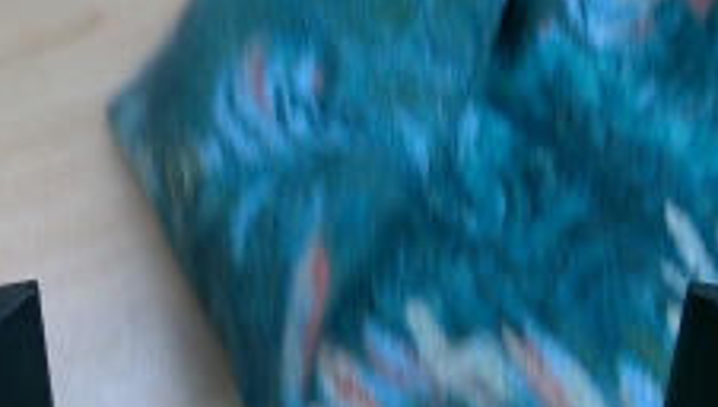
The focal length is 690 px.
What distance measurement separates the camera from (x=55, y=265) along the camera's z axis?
13.8 cm

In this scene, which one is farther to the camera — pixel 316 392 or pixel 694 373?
pixel 316 392

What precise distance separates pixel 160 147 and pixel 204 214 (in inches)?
0.96

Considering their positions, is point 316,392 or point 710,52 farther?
point 710,52

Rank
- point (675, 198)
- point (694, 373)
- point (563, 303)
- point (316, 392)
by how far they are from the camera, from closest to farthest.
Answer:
point (694, 373)
point (316, 392)
point (563, 303)
point (675, 198)

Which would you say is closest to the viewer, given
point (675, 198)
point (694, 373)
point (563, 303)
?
point (694, 373)

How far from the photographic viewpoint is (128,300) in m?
0.136

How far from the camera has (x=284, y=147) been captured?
14.0cm

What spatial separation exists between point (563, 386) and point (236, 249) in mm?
67

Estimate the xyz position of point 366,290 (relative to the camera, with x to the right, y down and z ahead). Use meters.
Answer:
(0.001, 0.017, 0.132)

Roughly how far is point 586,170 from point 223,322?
3.67 inches

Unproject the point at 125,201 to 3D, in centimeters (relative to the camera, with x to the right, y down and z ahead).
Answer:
(-5.3, 0.0, 15.3)

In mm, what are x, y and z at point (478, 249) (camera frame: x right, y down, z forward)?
(25, 10, 148)

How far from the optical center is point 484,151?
16.7cm

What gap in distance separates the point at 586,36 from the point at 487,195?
5.6 centimetres

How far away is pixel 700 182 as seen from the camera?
176 millimetres

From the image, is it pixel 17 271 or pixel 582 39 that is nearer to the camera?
pixel 17 271

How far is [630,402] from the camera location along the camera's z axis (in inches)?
5.32

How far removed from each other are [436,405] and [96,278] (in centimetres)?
7.3

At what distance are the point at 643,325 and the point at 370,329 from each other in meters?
0.059

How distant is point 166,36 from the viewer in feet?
0.615

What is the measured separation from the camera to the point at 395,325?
0.130m

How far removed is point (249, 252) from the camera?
0.412ft
